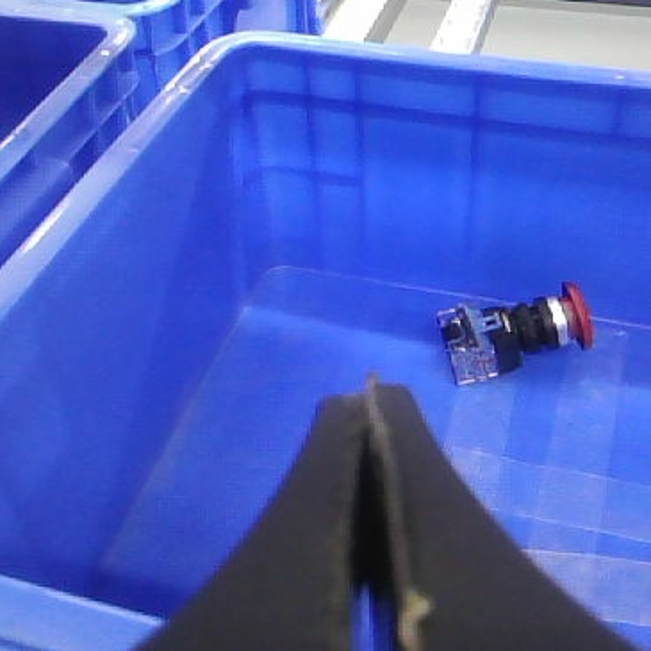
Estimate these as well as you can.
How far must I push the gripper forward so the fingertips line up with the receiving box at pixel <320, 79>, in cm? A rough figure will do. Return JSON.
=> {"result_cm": 37}
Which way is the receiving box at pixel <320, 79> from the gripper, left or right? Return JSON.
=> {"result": "left"}
